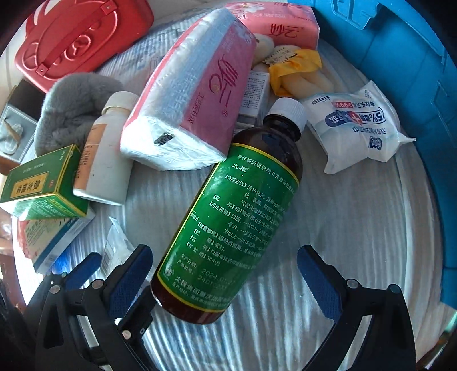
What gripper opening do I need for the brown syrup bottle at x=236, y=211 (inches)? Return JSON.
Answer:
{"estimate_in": 1.8}
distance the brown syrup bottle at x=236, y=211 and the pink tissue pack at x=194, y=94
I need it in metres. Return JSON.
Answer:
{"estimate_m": 0.058}
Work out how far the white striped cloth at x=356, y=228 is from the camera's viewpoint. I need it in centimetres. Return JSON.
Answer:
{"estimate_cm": 10.4}
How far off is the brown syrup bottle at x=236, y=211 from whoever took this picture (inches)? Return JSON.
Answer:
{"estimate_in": 3.1}
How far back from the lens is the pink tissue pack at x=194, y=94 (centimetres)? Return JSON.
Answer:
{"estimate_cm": 7.3}
